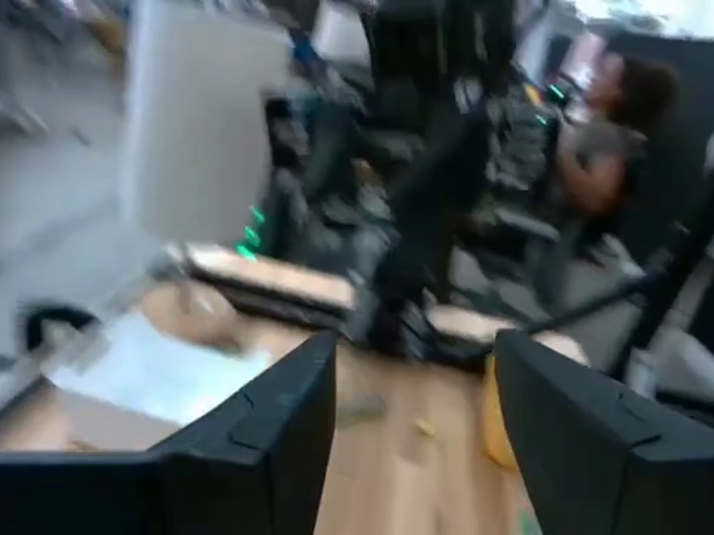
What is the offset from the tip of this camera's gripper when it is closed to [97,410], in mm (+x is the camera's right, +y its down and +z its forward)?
(-263, 117, 358)

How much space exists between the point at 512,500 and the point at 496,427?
3.28 inches

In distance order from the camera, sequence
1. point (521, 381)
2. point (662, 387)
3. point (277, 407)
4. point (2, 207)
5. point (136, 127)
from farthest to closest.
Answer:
point (2, 207), point (662, 387), point (136, 127), point (521, 381), point (277, 407)

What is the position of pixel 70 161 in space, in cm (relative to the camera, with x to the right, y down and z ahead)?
(-200.7, -74.6, 344.4)

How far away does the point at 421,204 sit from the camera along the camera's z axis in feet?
0.837

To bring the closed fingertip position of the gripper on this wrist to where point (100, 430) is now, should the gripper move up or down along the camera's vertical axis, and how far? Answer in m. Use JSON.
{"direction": "down", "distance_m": 0.141}

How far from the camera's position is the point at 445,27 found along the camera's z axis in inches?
10.52

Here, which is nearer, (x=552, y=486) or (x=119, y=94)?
(x=552, y=486)

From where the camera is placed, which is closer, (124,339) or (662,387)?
(124,339)

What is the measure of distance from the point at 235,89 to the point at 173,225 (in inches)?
6.65

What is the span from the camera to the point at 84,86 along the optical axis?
5.251m

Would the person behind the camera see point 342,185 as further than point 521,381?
Yes

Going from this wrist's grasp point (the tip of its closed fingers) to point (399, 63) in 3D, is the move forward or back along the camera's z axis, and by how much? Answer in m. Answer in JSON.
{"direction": "forward", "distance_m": 0.180}

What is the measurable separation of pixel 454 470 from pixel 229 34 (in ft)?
1.733

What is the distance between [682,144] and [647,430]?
154.41 inches

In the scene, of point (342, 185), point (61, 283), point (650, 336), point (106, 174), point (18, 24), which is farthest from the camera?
point (18, 24)

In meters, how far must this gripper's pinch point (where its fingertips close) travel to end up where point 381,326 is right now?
0.625

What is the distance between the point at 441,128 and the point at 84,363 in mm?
453

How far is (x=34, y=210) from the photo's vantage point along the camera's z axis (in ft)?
8.963

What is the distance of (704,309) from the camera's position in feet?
8.190

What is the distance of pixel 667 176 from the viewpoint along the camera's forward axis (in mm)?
3299

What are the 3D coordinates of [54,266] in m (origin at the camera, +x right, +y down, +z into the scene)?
(-1.414, -0.003, 2.295)

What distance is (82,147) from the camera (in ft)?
12.240

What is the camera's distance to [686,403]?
742 millimetres

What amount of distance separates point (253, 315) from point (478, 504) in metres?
0.420

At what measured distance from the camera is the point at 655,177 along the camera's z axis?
3405mm

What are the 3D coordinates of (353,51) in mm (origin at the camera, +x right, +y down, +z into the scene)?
(-17, -1046, 2332)
